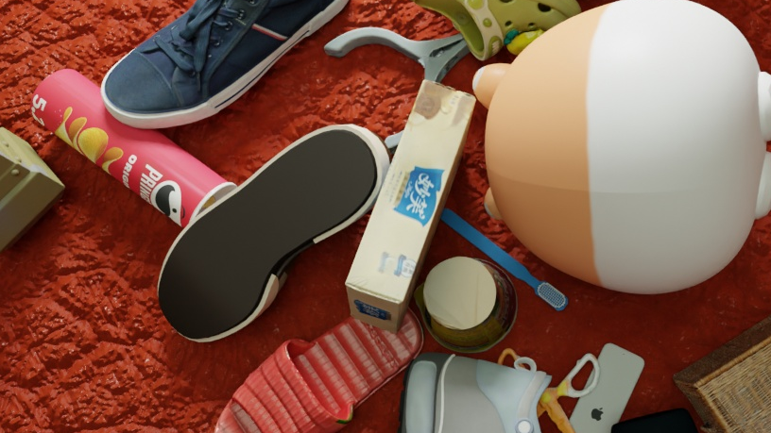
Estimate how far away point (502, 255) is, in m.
0.894
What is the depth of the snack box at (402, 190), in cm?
82.6
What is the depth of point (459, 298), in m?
0.796
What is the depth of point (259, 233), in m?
0.829
